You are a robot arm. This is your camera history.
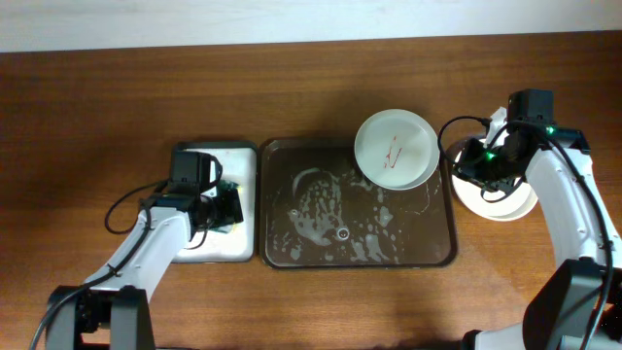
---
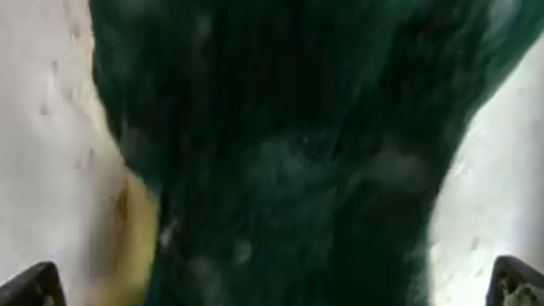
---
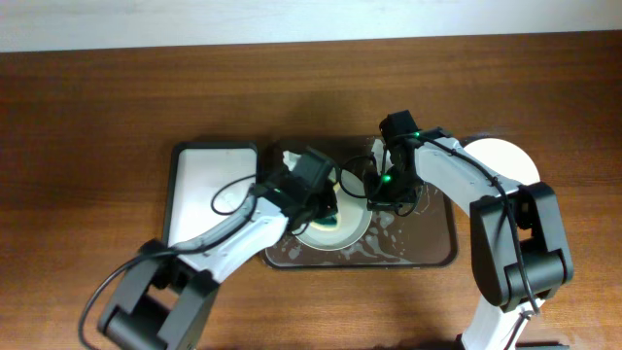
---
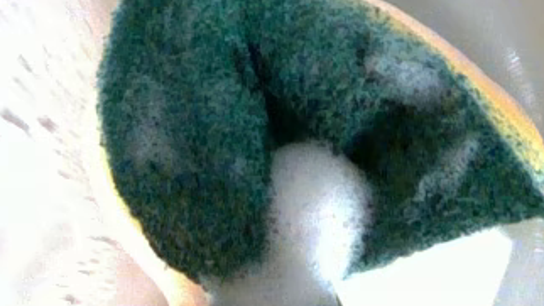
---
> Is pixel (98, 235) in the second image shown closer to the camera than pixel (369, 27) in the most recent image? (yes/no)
No
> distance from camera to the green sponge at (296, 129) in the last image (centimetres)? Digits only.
8.3
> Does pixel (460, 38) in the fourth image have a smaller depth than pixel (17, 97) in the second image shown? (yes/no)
No
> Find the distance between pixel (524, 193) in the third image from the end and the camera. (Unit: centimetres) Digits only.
11.9
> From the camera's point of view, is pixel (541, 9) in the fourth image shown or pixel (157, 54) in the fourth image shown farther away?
pixel (541, 9) in the fourth image shown
